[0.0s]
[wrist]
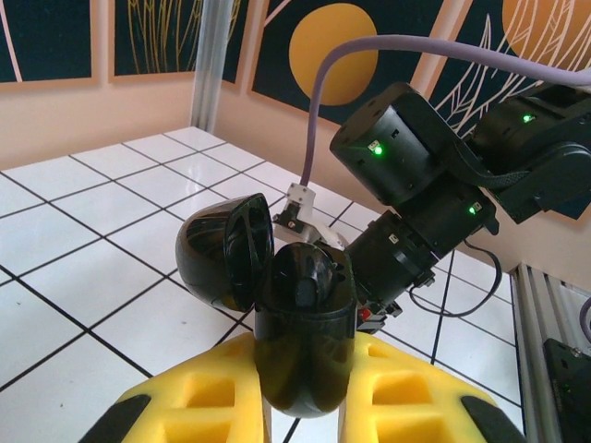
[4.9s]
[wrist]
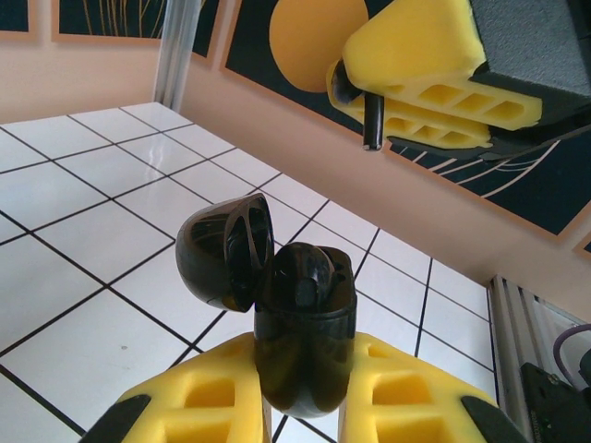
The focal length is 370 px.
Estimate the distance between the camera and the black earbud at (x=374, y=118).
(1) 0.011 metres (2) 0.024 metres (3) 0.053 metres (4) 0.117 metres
4
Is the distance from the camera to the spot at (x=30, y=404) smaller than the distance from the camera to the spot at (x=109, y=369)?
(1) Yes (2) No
1
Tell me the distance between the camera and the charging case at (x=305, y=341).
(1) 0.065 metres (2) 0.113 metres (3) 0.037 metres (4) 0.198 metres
1
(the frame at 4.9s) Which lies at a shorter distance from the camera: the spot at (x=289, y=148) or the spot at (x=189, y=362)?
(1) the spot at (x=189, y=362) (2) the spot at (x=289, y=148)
1
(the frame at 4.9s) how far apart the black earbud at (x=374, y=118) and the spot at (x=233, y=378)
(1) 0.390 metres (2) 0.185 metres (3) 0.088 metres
3
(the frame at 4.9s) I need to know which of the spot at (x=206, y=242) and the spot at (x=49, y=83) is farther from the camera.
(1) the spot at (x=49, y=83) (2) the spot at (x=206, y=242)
1
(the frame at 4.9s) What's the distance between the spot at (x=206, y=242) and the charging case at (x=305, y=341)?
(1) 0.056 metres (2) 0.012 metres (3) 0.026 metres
3
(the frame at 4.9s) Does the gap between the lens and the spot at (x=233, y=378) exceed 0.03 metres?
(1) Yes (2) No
1
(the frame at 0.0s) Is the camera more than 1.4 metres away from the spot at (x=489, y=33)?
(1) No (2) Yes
1
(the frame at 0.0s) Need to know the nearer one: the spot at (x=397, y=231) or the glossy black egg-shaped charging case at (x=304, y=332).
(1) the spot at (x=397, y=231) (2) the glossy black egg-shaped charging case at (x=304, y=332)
2
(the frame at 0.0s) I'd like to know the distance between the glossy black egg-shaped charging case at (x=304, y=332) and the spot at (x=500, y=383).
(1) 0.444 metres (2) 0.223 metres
1
